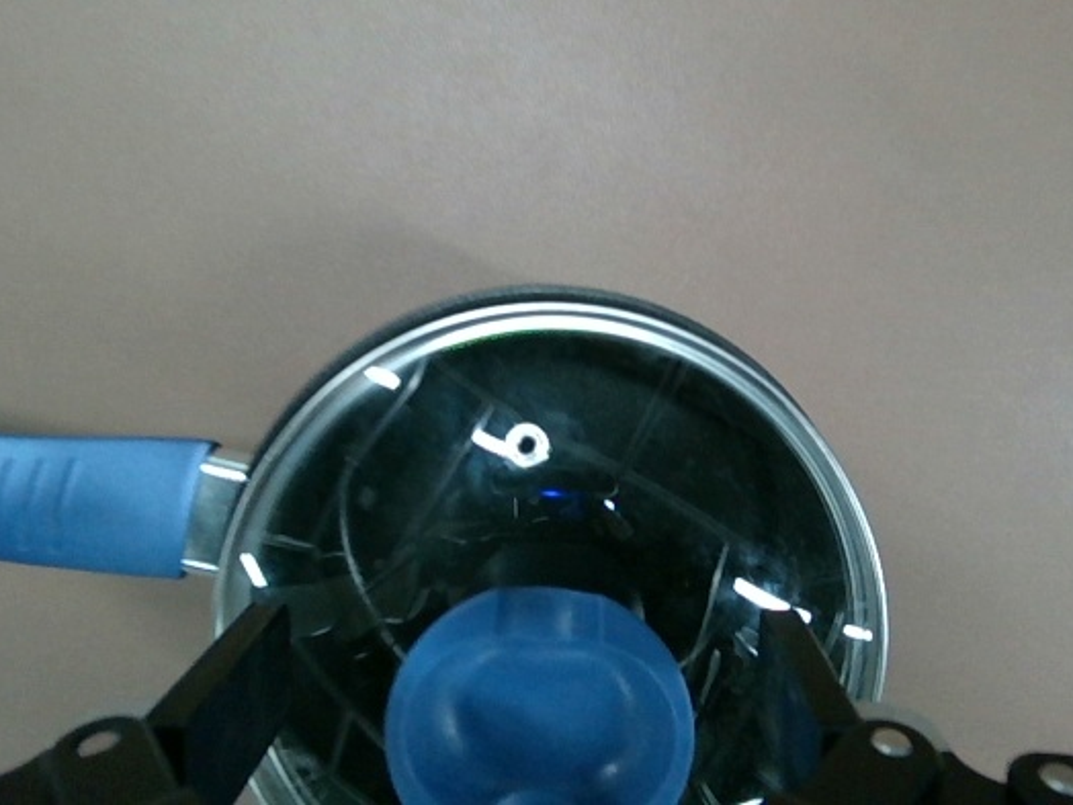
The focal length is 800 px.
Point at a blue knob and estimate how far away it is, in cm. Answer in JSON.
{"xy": [541, 713], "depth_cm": 14.3}
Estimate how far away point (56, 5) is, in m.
0.270
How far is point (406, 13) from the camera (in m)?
0.274
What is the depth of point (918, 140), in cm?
28.4
